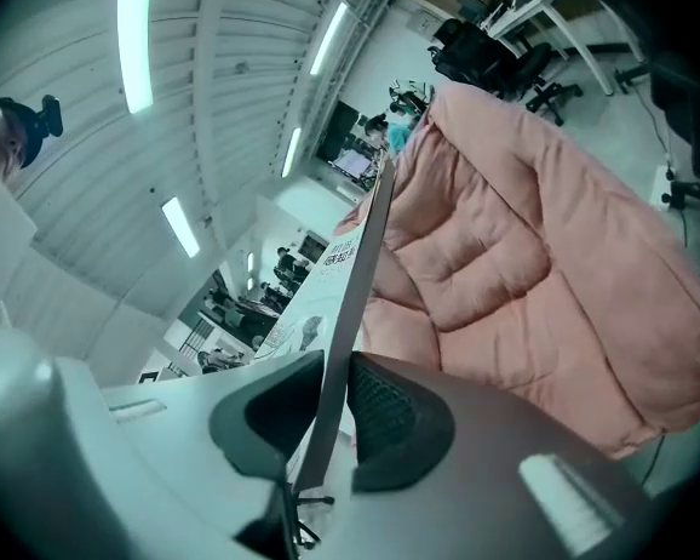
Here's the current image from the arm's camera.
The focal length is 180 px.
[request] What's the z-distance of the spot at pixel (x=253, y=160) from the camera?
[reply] approximately 2764 millimeters
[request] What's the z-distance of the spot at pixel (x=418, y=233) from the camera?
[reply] approximately 519 millimeters
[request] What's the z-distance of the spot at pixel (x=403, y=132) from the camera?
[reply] approximately 1440 millimeters
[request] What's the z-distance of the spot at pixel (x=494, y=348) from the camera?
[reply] approximately 362 millimeters
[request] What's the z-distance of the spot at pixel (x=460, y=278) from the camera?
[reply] approximately 473 millimeters
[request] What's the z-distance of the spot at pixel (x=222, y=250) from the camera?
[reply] approximately 3590 millimeters
